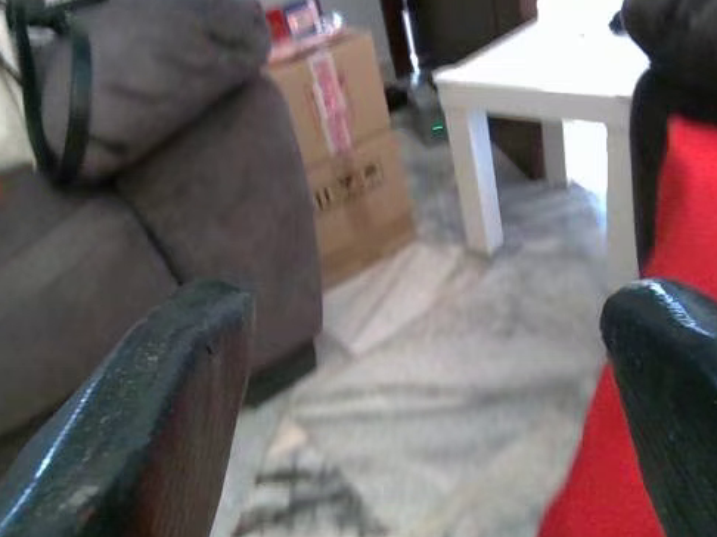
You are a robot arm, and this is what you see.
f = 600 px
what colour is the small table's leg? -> The table's leg is white.
camera to pixel (415, 481) distance pls
Report lengths in cm. Leave out the unit. -> 76.4
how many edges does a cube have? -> 12
What distance separates the marble floor @ (413, 419) from the camera in cm? Leave out the unit. -> 84.1
how far away is pixel (170, 372) from the camera in this shot
Report lengths in cm. Leave out the unit. -> 6.8
What depth does the camera see the white tabletop @ (561, 64) at in cm? Leave out the unit. -> 86.1
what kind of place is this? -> a room in a home, like a living room
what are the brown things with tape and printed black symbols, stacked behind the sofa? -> cardboard boxes
